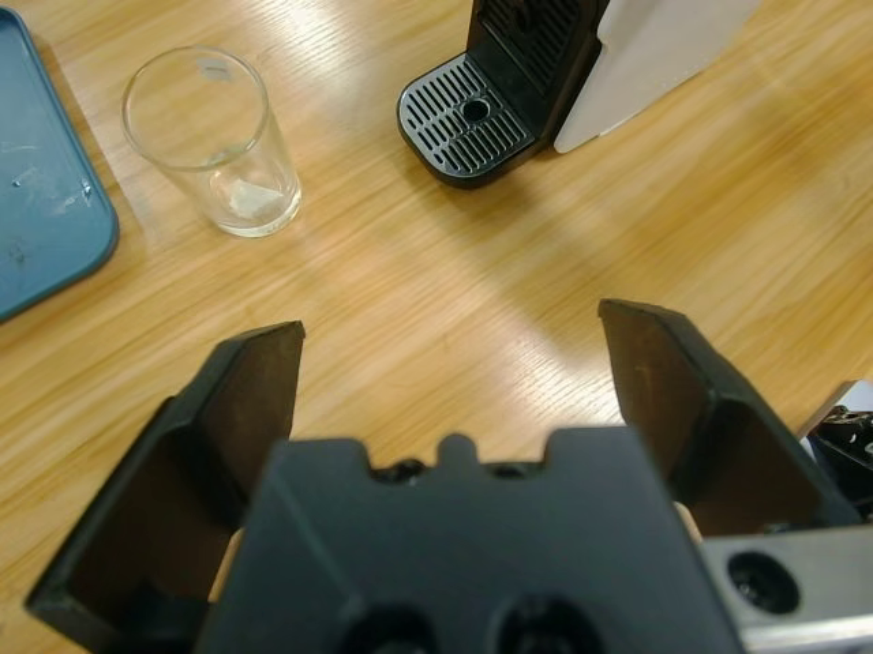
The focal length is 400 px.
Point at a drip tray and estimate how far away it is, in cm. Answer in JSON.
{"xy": [459, 123], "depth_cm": 28.1}
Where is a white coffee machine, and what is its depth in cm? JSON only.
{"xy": [550, 71], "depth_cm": 23.8}
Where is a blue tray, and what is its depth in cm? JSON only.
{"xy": [59, 224], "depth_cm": 26.0}
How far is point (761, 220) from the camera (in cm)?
32.5
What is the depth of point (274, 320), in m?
0.270
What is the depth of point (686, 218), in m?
0.317
